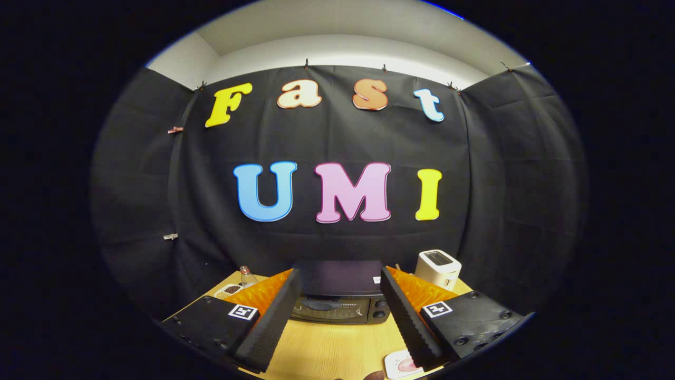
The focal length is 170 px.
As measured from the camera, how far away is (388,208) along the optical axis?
0.818 m

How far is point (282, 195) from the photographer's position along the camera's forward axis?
0.769 metres

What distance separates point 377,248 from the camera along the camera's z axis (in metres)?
0.812

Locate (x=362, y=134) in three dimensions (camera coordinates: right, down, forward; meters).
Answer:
(0.102, -0.355, 0.809)

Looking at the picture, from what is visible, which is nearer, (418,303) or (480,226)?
(418,303)

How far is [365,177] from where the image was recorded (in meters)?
0.803

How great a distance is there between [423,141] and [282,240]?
0.958m

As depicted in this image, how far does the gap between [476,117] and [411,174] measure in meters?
0.843

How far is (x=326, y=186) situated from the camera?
0.783m

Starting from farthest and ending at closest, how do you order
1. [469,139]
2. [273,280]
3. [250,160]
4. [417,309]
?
[469,139] → [250,160] → [273,280] → [417,309]

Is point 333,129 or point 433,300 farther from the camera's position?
point 333,129

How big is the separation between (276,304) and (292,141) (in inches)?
32.21

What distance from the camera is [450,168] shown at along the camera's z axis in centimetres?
86.8

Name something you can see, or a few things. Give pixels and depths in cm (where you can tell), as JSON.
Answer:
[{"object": "small bottle", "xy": [247, 275]}, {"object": "wooden table", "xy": [332, 348]}, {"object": "dark toaster oven", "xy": [340, 295], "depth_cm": 37.5}, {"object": "white dish", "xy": [230, 289], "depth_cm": 54.9}, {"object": "small white plate", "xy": [399, 364]}, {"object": "white pop-up toaster", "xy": [437, 268], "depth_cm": 50.6}]

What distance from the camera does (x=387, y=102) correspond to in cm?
83.9

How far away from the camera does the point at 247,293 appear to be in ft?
0.292

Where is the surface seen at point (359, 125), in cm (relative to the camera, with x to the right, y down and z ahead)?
(8.8, -41.7, 80.9)

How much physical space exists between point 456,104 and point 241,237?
1.710 m
